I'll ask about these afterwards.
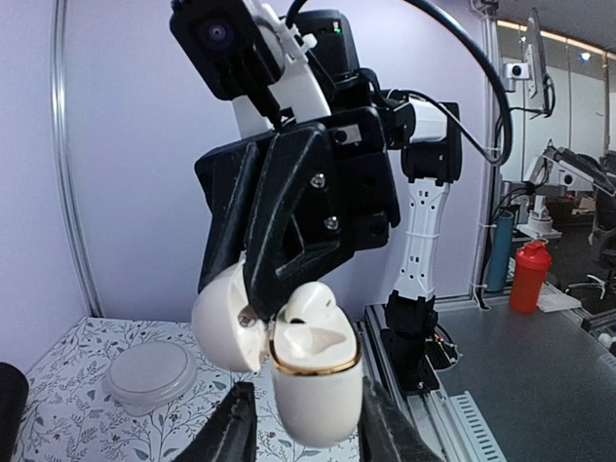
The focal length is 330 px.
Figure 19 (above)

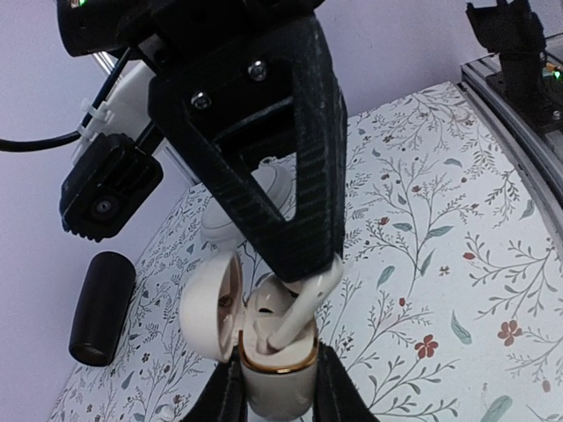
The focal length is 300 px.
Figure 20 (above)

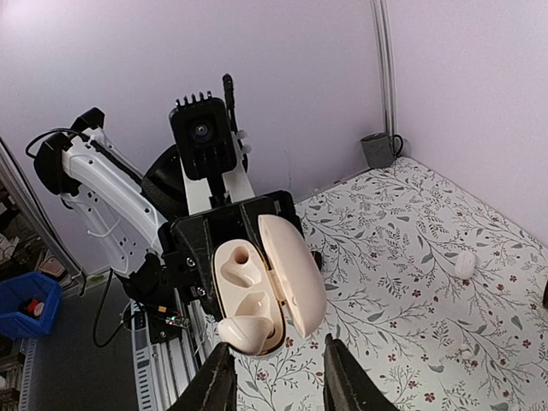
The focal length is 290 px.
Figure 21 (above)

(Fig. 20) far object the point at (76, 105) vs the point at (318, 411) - The point at (76, 105).
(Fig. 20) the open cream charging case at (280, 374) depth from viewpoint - 6.8 centimeters.
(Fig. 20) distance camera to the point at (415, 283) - 23.3 centimeters.
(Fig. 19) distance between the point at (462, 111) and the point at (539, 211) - 76.6 centimeters.
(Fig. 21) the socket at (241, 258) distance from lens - 12.7 centimeters.
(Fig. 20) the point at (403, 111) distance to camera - 47.3 centimeters.
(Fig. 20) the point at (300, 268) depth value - 7.5 centimeters.
